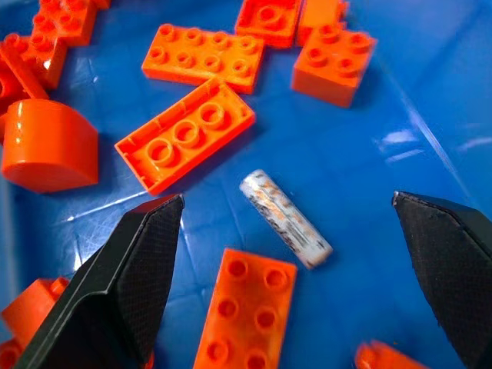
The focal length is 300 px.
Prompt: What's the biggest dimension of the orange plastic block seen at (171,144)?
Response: Around 6.1 cm.

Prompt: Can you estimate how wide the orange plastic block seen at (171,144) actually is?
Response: Around 3.1 cm.

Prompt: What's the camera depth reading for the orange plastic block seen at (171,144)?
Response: Around 14.4 cm.

